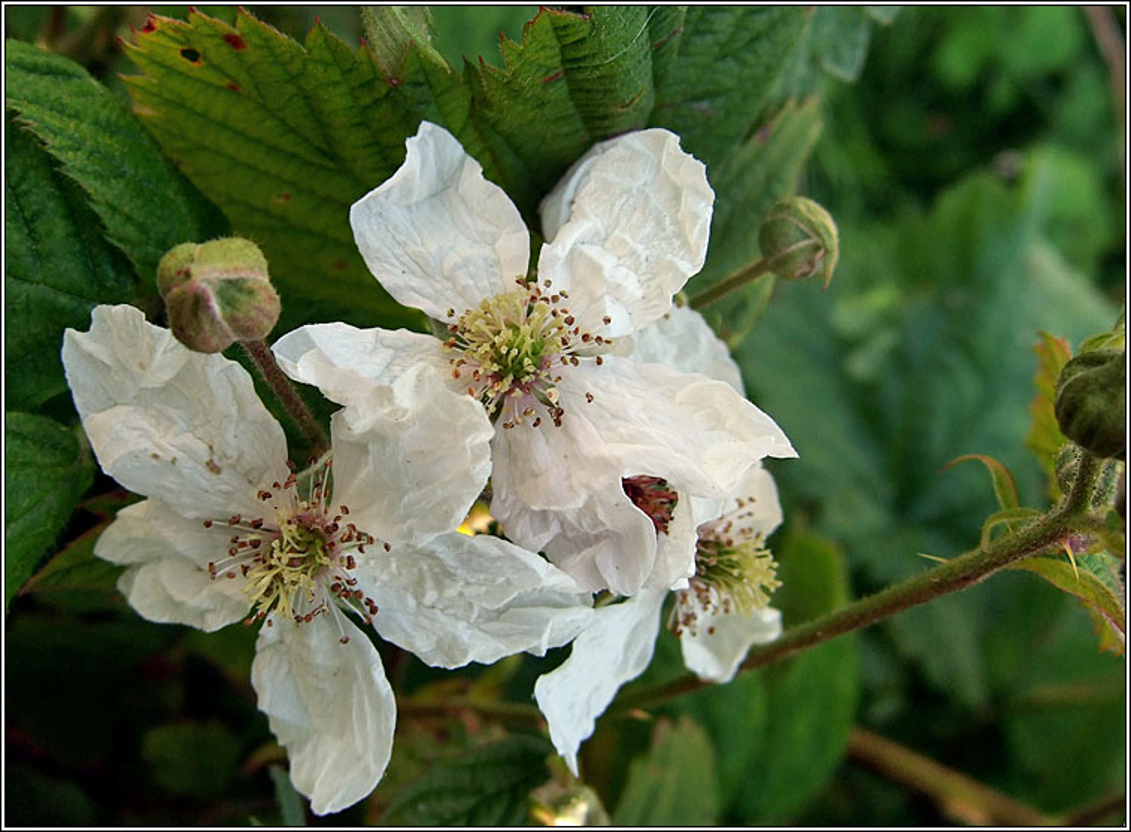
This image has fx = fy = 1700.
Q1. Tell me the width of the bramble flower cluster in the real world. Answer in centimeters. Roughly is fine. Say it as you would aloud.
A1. Three centimetres.

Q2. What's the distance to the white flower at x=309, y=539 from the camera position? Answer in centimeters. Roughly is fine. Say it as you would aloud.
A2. Nine centimetres.

